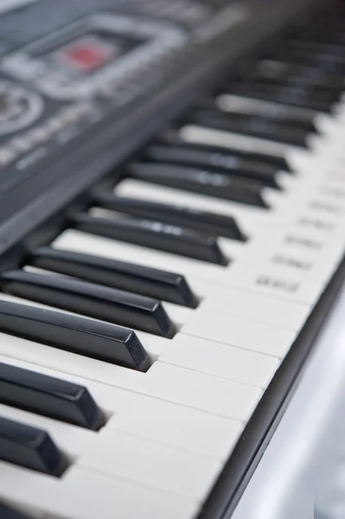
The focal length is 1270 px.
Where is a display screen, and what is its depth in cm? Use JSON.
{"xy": [92, 52], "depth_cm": 77.5}
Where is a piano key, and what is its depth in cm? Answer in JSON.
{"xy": [206, 288], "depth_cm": 62.3}
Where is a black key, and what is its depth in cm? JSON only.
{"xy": [118, 274], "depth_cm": 61.7}
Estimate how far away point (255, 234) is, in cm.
67.4
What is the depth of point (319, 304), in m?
0.618
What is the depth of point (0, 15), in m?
0.793
